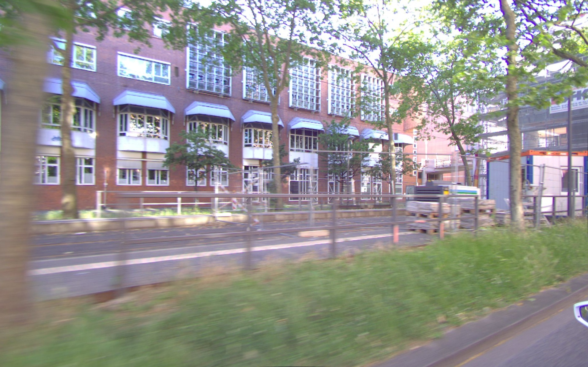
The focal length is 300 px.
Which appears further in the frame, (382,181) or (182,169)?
(382,181)

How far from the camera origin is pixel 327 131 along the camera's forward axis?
3191 centimetres

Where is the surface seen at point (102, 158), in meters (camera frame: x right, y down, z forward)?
(-15.55, -2.10, 24.16)

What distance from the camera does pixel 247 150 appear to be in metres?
30.6

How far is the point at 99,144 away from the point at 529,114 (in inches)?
1530

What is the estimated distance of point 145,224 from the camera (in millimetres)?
10820

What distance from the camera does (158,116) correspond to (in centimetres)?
3096

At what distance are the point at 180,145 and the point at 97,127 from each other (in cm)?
770

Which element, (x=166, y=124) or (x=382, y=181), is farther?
(x=382, y=181)

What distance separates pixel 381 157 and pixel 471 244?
125 feet

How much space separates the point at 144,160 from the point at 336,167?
1810 centimetres

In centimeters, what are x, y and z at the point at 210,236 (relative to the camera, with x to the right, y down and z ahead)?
(-246, 141, 866)

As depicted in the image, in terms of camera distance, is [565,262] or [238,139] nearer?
[565,262]

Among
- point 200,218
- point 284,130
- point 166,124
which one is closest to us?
point 200,218

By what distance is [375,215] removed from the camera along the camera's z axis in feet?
50.6

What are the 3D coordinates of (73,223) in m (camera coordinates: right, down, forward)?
(-7.21, 1.19, 9.78)

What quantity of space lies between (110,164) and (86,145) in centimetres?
208

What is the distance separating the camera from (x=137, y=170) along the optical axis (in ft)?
85.1

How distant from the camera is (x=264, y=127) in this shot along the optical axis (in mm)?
31212

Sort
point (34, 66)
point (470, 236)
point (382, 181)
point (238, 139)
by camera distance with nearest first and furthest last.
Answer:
point (34, 66) → point (470, 236) → point (238, 139) → point (382, 181)

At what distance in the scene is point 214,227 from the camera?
10.7m

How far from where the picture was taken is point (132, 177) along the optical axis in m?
25.4

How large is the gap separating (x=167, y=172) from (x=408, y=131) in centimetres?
3443
